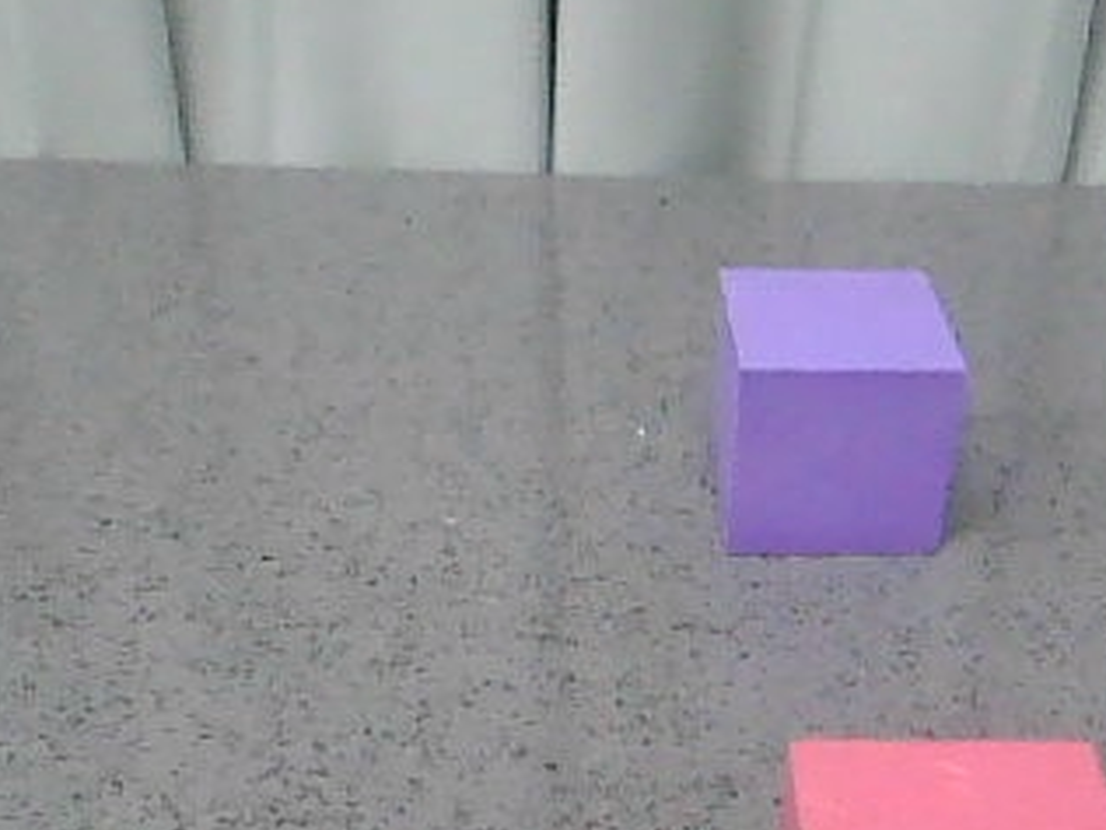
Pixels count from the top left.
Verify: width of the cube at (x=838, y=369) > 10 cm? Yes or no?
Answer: no
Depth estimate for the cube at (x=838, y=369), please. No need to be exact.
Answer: 45 cm
